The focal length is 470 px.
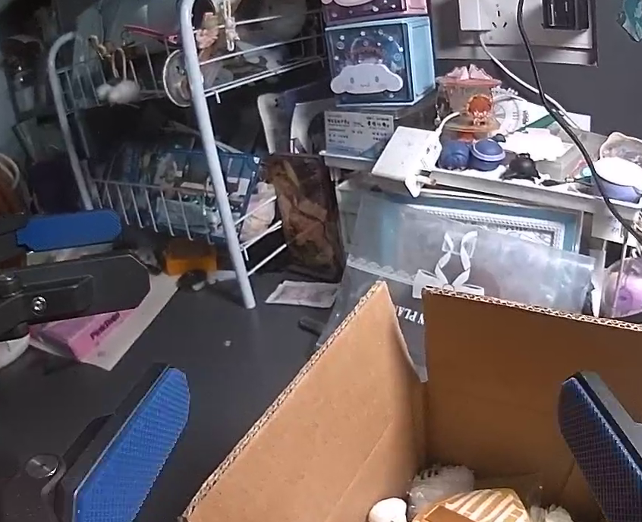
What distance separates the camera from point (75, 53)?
1.910ft

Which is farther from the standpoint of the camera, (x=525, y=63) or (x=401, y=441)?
(x=525, y=63)

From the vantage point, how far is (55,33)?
0.739m

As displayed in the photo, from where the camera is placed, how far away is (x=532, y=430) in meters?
0.229

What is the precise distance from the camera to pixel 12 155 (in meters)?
0.790

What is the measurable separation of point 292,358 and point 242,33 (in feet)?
1.179

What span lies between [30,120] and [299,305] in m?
0.694

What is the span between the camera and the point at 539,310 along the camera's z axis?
0.630 ft

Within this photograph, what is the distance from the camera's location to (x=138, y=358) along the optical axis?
501 mm

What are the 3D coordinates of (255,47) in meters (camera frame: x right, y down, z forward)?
(-0.082, -0.251, 0.511)

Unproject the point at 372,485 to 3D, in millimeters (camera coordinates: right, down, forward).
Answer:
(25, 120, 228)

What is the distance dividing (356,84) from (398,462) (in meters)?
0.353

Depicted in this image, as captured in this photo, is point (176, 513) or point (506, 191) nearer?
point (176, 513)

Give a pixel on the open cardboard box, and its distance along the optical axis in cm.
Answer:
[552, 369], 20.2 cm

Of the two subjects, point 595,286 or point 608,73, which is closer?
point 595,286

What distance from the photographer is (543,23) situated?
1.440 feet

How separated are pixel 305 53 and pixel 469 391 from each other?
501 millimetres

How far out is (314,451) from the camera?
186 millimetres
